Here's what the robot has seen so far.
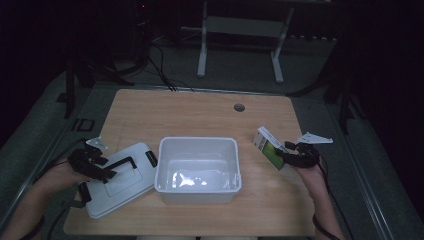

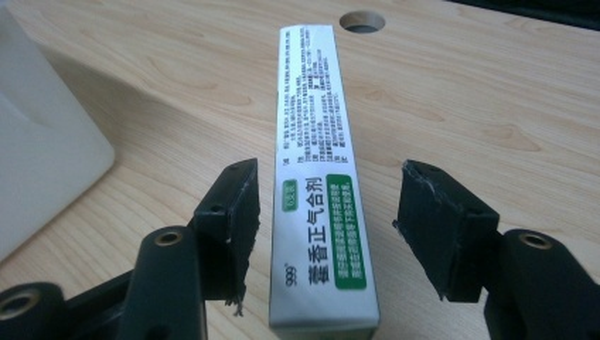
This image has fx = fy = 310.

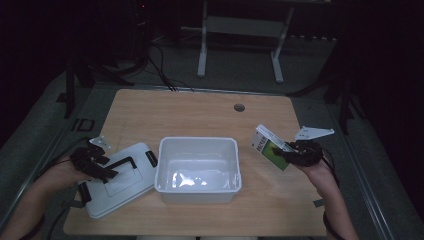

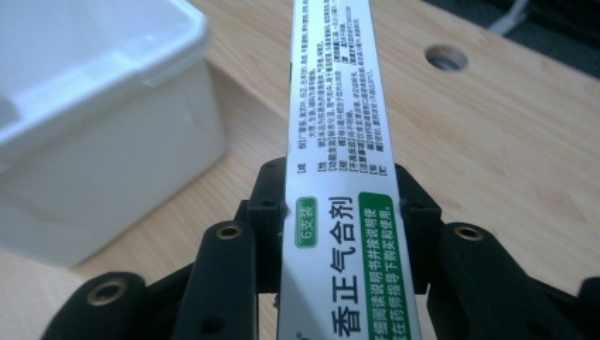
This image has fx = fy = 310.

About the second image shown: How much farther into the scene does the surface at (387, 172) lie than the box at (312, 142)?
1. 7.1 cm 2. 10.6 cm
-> 2
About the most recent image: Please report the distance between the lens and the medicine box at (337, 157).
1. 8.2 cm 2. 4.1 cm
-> 1
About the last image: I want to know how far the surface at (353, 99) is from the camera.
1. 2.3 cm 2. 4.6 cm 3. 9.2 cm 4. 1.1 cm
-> 3
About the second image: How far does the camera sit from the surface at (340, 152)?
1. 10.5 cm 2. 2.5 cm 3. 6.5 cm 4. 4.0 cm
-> 1
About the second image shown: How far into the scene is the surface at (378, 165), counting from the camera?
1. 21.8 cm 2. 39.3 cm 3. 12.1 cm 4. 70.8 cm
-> 1
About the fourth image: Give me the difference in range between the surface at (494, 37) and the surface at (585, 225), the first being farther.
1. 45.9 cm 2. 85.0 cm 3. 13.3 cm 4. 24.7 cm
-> 3
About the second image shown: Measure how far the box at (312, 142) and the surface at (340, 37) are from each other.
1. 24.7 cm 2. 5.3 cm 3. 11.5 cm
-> 1
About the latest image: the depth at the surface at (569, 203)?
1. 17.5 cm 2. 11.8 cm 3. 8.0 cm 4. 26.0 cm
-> 4
